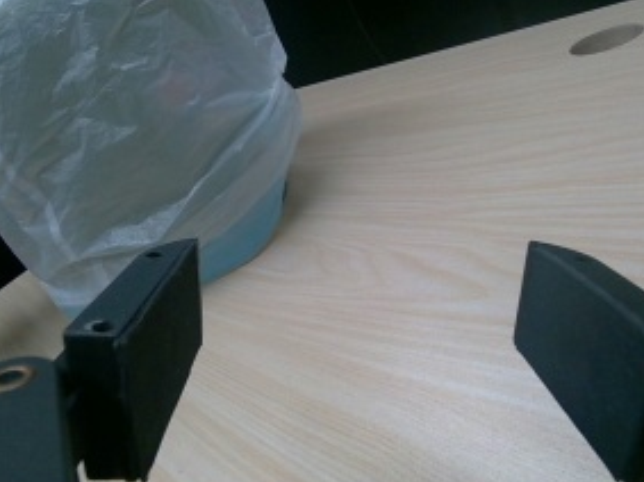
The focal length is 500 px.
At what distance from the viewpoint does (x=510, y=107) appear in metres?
0.359

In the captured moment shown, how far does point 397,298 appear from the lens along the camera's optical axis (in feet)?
0.788

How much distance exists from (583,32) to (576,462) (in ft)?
1.288

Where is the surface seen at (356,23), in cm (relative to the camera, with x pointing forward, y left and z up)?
(163.2, -11.2, 72.2)

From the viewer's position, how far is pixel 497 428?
0.531ft

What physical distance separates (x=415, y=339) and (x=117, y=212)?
20.8cm

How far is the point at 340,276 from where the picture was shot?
0.280 m

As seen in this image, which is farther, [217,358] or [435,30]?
[435,30]

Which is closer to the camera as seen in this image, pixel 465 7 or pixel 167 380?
pixel 167 380

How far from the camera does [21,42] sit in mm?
263

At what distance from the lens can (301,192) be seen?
1.355ft

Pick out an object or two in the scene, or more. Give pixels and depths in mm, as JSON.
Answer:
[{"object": "bag", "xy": [112, 121], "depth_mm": 288}]

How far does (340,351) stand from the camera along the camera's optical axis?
228 mm

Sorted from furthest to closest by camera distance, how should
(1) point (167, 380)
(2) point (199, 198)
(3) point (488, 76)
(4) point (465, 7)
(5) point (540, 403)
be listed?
(4) point (465, 7)
(3) point (488, 76)
(2) point (199, 198)
(5) point (540, 403)
(1) point (167, 380)

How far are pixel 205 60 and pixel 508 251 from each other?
0.680ft

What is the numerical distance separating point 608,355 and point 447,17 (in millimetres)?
1715

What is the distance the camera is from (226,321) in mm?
296

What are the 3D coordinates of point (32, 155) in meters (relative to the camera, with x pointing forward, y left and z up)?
(0.288, 0.172, 0.051)
